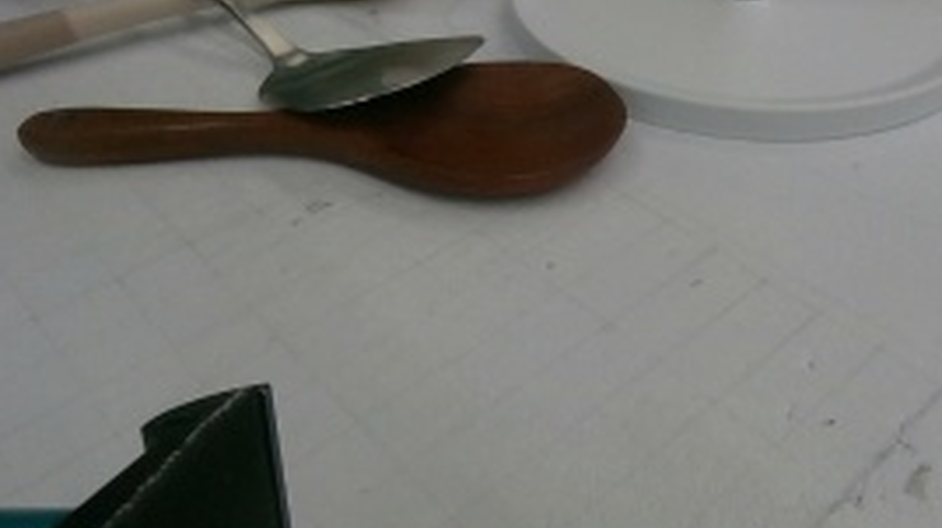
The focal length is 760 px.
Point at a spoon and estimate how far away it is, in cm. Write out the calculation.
Location: (506, 127)
Edges: (19, 131), (621, 131)
Apparent span = 621 − 19 = 602 px
Physical span ≈ 20.8 cm
Depth = focal length × physical span ÷ apparent span = 760 × 20.8 ÷ 602 = 26.3 cm
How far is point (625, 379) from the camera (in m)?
0.20
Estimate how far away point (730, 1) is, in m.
0.33
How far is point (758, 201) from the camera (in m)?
0.26
